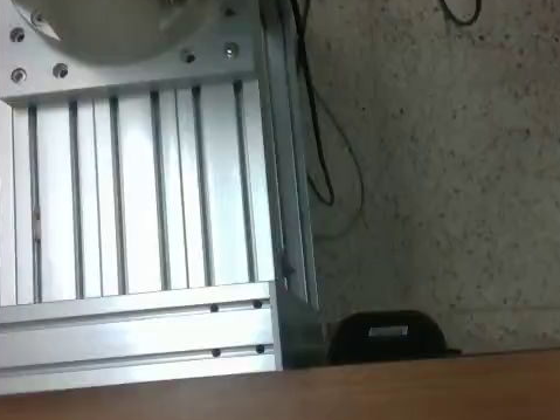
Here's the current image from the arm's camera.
Would you say the ribbed aluminium platform at (116, 198) sits under 0.3 metres away from the camera?

No

What's the z-distance of the surface at (401, 177) from the camera? No need to be exact. Tell me briefly.

The surface at (401, 177) is at a depth of 1.21 metres.

delta depth the surface at (498, 330) vs the surface at (36, 27)? No need to be exact. Answer in a sentence.

Relative to the surface at (36, 27), the surface at (498, 330) is further back by 0.66 metres.

What's the spatial distance between the ribbed aluminium platform at (116, 198) and the surface at (467, 351)? No need to be exact. Answer in a sentence.

The distance of the ribbed aluminium platform at (116, 198) from the surface at (467, 351) is about 0.82 metres.

Find the distance between the surface at (36, 27) and the surface at (208, 50). No need to be exact. Answer in a sentence.

The 3D distance between the surface at (36, 27) and the surface at (208, 50) comes to 0.12 metres.

I'd like the distance from the camera to the surface at (550, 133). No need to be exact. Answer in a sentence.

The distance between the lens and the surface at (550, 133) is 1.19 metres.

